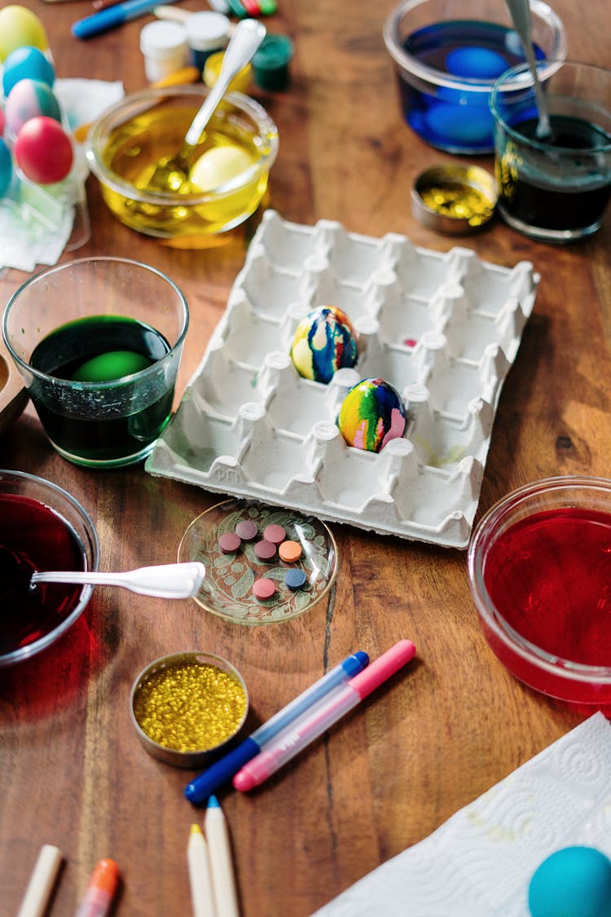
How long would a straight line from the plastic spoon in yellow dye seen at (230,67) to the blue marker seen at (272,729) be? 55.6 cm.
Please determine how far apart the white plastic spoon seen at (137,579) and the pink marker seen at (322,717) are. 13.5 cm.
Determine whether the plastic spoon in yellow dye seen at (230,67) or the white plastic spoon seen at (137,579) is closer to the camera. The white plastic spoon.
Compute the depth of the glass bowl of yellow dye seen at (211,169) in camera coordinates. 113.8 cm.
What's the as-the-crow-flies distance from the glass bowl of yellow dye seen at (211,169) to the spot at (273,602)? 38.2 cm.
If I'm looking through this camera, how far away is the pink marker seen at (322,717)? 86.1 cm.
